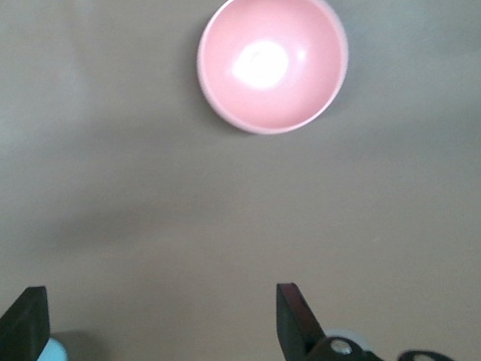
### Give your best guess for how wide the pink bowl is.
13.9cm

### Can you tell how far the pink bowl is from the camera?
39.3cm

